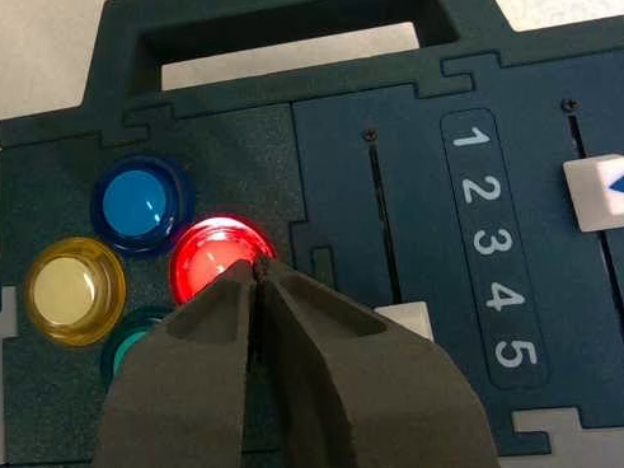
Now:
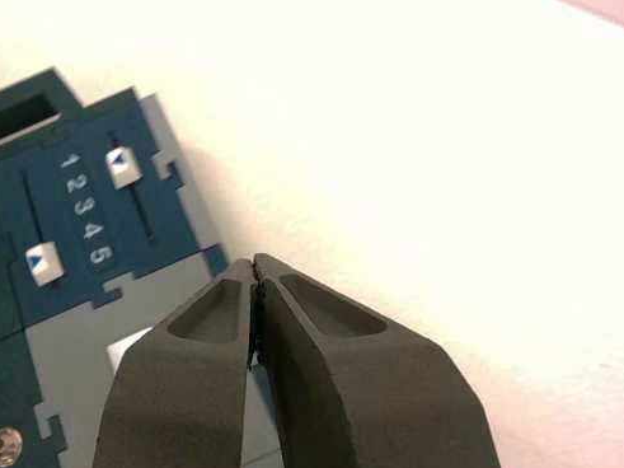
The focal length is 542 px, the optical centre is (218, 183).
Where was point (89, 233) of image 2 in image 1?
[497, 301]
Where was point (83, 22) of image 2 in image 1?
out of view
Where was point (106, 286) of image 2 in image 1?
[516, 421]
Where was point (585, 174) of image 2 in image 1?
out of view
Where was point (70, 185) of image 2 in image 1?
[468, 188]
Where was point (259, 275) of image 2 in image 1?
on the gripper
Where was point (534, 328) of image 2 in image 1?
out of view
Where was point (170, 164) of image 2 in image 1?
out of view
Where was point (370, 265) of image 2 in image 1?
out of view
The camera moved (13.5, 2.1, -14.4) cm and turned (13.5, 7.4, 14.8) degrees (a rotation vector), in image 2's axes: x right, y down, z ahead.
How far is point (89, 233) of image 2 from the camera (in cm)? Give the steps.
Match in image 1: (497, 301)
Lens distortion: small
With the camera's turn undone = (497, 301) rotated by (-13.5, -7.4, -14.8) degrees = (465, 362)
Shift in x = 465 - 89 = 376 px
Pixels from centre = 465 - 218 = 247 px
Depth = (focal length * move right - pixels from centre * move ahead) / shift = (542 * 13.5 - 247 * (-14.4)) / 376 = (7317 - (-3556.8)) / 376 = 10873.8 / 376 = 28.9 cm
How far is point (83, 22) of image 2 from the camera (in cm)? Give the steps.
Match in image 1: out of view, so can't triangulate
Depth ≈ 45.1 cm
